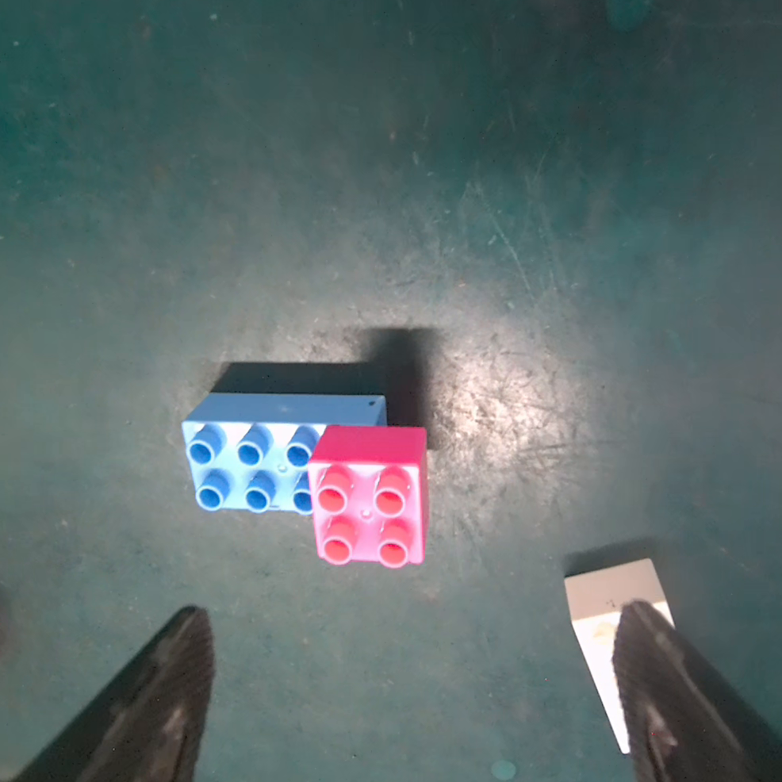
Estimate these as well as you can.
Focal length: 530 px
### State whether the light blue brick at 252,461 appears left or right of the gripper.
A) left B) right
A

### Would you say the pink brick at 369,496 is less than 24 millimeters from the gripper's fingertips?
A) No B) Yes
A

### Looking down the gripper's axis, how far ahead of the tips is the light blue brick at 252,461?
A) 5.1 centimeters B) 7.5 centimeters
B

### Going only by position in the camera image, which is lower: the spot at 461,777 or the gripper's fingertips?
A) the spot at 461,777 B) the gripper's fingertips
A

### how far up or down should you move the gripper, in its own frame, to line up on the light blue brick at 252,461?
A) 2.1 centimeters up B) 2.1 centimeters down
B

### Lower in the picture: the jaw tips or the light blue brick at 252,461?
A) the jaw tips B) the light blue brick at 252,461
A

